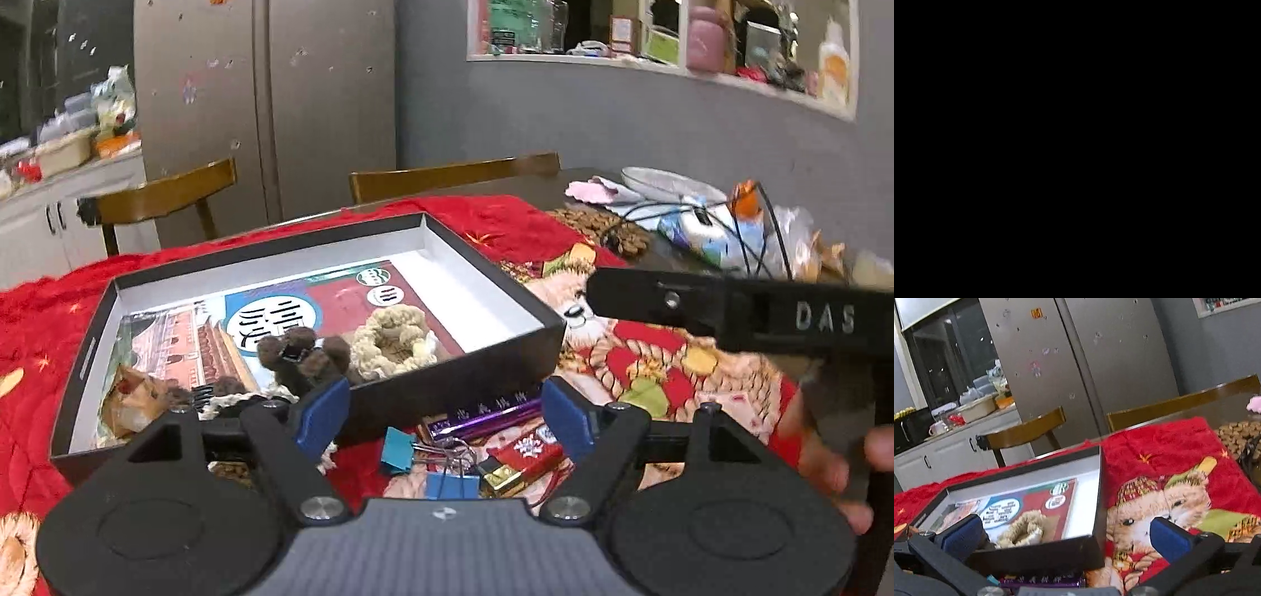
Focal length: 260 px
Camera-wise, the round bead mat at <1251, 434> or pixel <1171, 367>, which is closer? The round bead mat at <1251, 434>.
what is distance of pixel <1163, 542> to the camera
(Unit: m) 0.11 meters.
How far back from the lens is pixel <955, 367>? (Unit: m) 2.17 meters.
